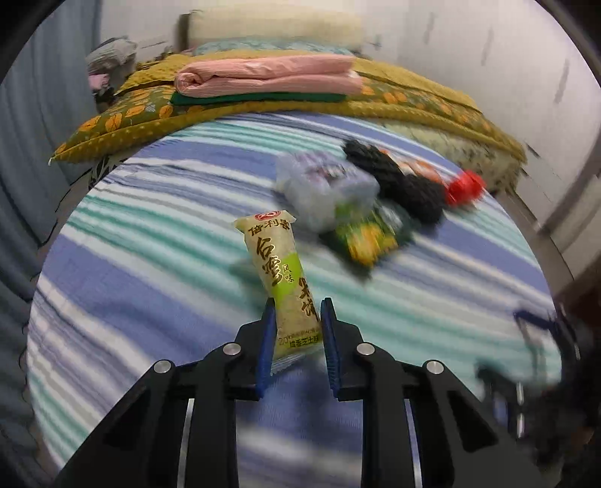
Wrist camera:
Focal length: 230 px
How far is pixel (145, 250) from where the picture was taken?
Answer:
Approximately 16.4 cm.
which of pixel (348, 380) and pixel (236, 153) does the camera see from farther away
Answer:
It's pixel (236, 153).
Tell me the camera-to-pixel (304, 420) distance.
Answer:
Close to 10.8 cm.
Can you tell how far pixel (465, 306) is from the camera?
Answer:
Around 16.5 cm.
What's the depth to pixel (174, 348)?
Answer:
12.4 cm from the camera.
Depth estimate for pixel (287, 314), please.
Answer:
11.3 cm from the camera.
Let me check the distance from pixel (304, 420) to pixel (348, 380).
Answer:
About 7.2 cm apart.
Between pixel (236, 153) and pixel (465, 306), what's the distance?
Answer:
Best guess: 30.3 cm.
